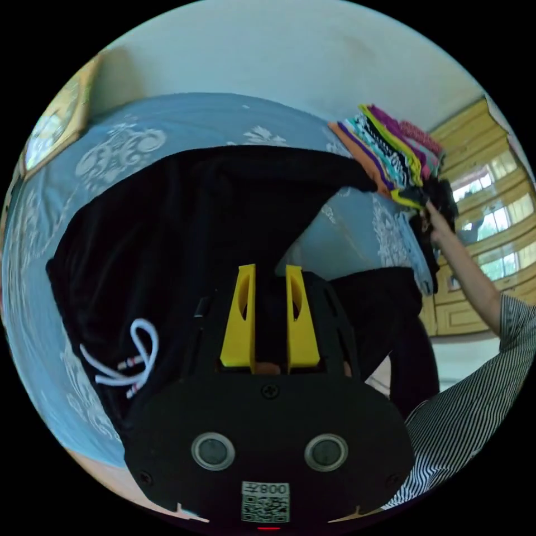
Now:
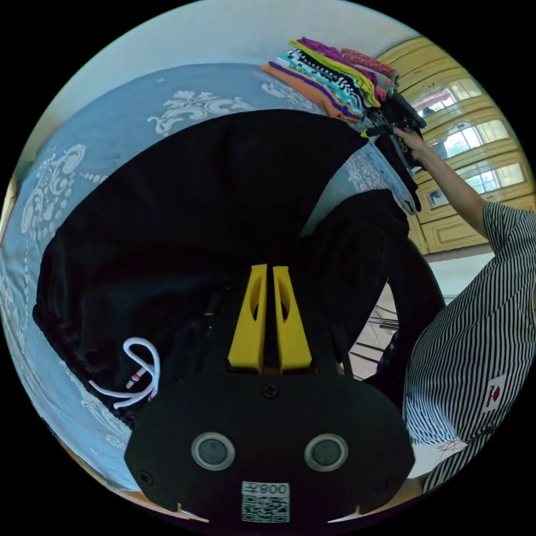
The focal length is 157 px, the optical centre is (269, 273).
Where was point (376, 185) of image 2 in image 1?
[401, 262]
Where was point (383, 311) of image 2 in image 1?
[378, 384]
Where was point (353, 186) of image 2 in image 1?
[380, 259]
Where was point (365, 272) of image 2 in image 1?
[371, 340]
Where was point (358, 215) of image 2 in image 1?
[378, 287]
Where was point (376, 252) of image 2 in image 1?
[385, 325]
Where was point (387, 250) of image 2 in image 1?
[396, 325]
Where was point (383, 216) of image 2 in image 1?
[400, 293]
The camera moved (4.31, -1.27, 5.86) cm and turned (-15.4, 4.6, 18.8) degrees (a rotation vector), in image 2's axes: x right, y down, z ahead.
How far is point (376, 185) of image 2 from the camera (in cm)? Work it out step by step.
Match in image 1: (401, 262)
Lens distortion: too large to triangulate
Depth by eye: about 77.8 cm
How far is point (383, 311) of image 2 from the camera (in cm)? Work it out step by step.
Match in image 1: (378, 384)
Lens distortion: too large to triangulate
Depth by eye: about 171.5 cm
